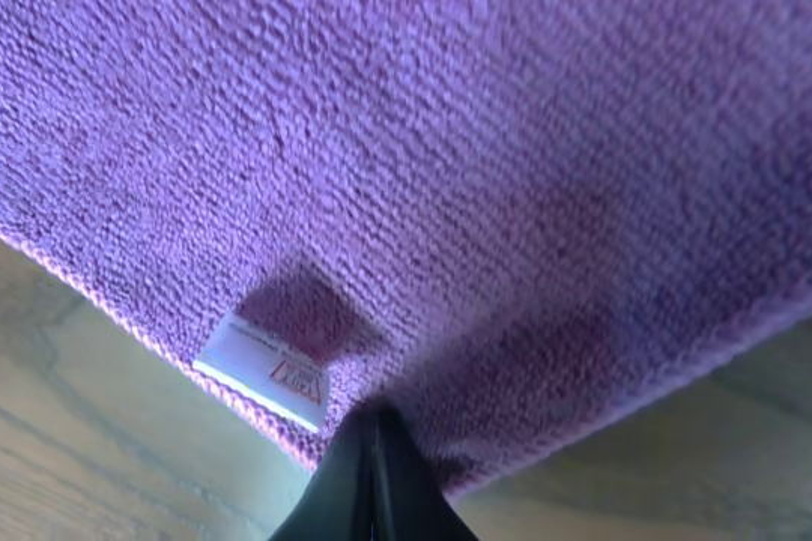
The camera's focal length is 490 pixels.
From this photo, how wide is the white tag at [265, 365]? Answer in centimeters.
1.2 cm
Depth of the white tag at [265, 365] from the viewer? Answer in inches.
About 3.5 in.
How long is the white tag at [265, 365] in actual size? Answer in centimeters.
2.5 cm end to end.
